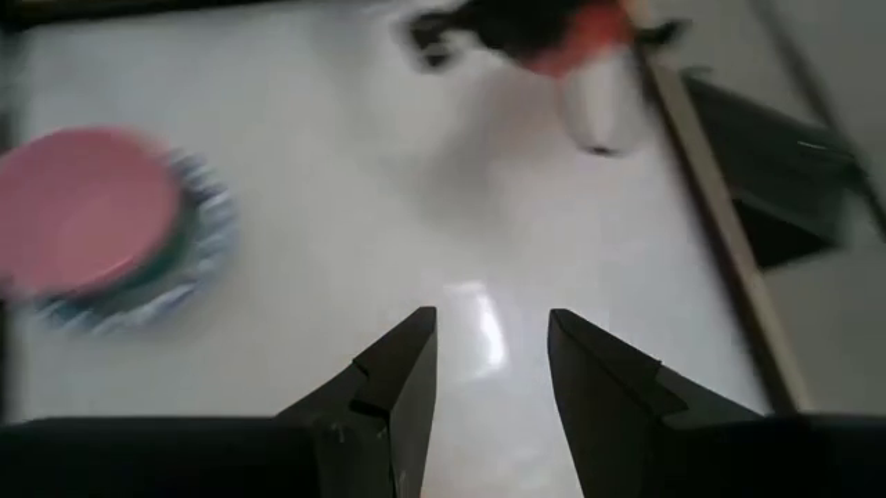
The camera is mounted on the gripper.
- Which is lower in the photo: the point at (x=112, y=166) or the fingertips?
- The fingertips are lower in the photo.
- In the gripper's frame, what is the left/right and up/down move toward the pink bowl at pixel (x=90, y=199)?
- Move the gripper 302 millimetres to the left and 32 millimetres down.
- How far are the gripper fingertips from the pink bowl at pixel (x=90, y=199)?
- I'd put it at 398 millimetres.
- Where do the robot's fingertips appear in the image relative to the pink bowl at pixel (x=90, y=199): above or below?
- In the image, the robot's fingertips are below the pink bowl at pixel (x=90, y=199).
